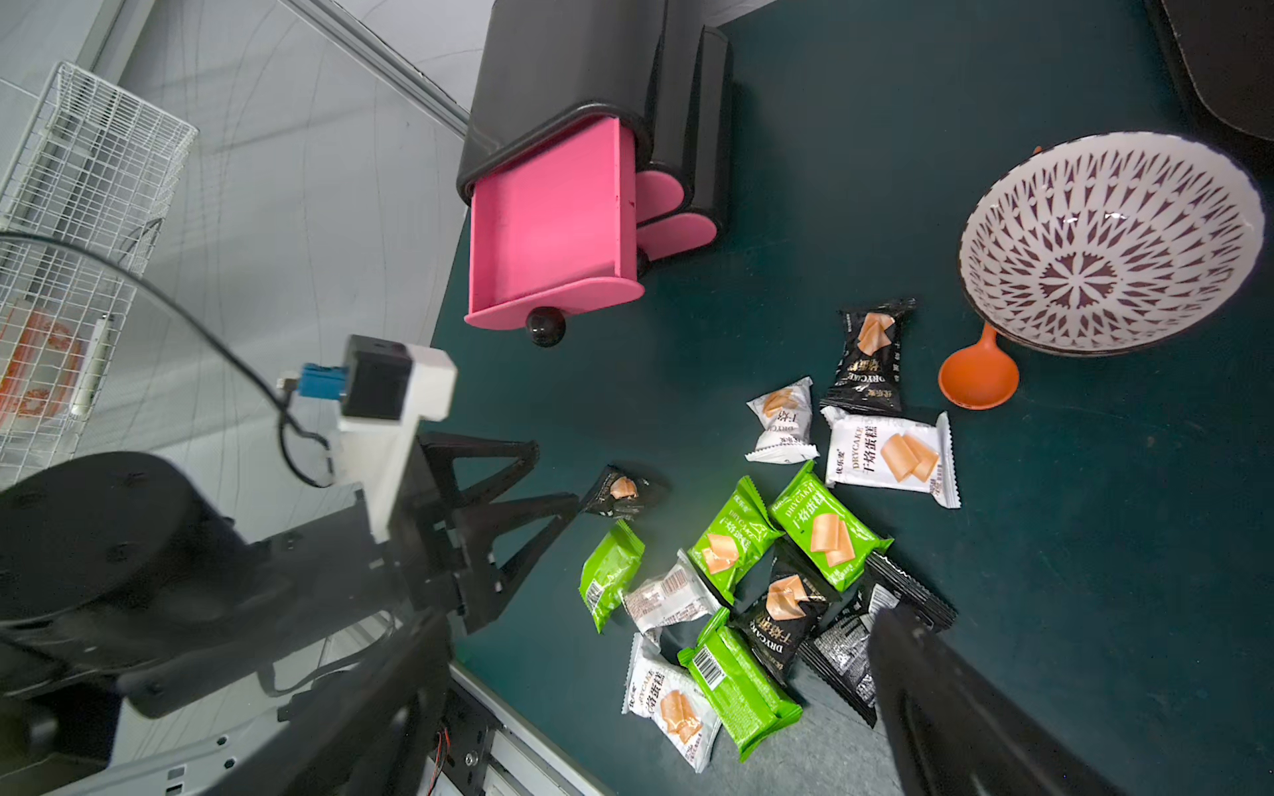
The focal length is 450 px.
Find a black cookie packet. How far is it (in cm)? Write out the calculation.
Position in the image: (864, 391)
Opposite edges: (860, 413), (873, 307)
Span in pixels = √((873 − 860)² + (413 − 307)²) = 107 px
Real span ≈ 7.4 cm
Depth = focal length × real span ÷ span in pixels = 450 × 7.4 ÷ 107 = 31.1 cm
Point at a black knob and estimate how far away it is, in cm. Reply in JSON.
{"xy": [546, 322], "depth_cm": 37.8}
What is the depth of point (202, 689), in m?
0.208
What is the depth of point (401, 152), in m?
0.702
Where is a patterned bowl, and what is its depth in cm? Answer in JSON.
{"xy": [1112, 239], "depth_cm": 25.6}
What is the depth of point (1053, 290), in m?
0.270
